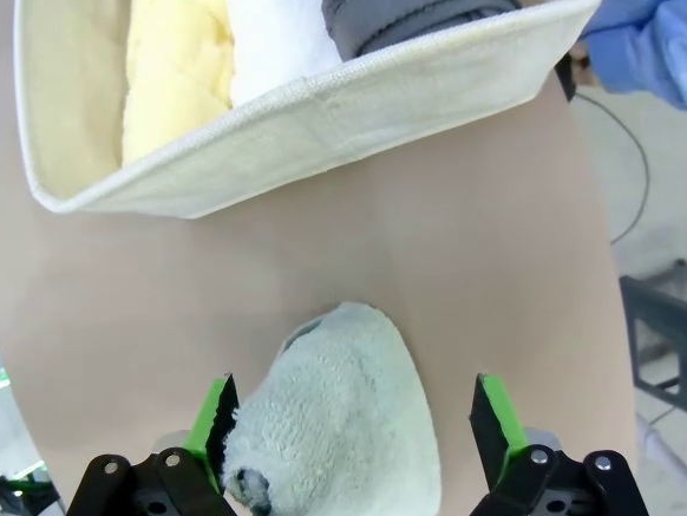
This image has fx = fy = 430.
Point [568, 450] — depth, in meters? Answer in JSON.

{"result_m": 0.277}

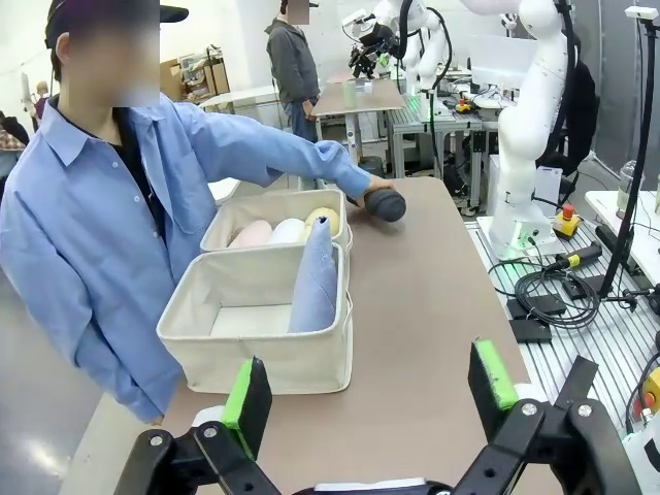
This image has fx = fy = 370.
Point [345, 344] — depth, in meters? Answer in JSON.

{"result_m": 0.571}

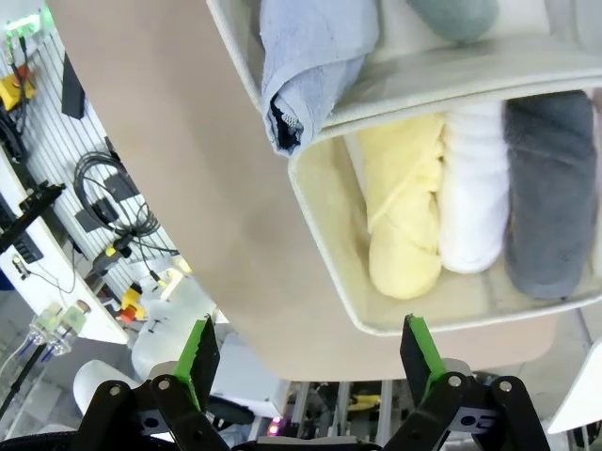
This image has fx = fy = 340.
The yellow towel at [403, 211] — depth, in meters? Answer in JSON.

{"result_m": 0.309}

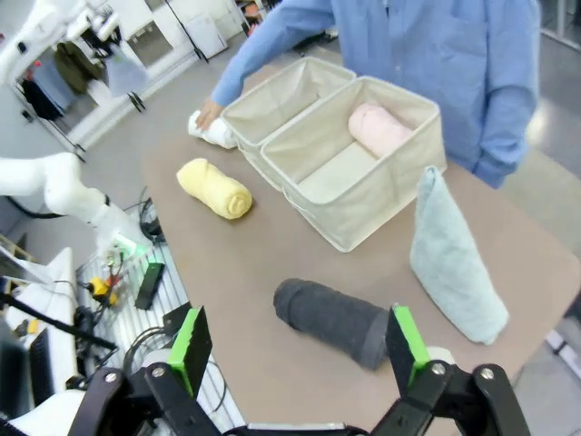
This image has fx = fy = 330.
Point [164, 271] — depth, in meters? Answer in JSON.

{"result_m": 0.945}

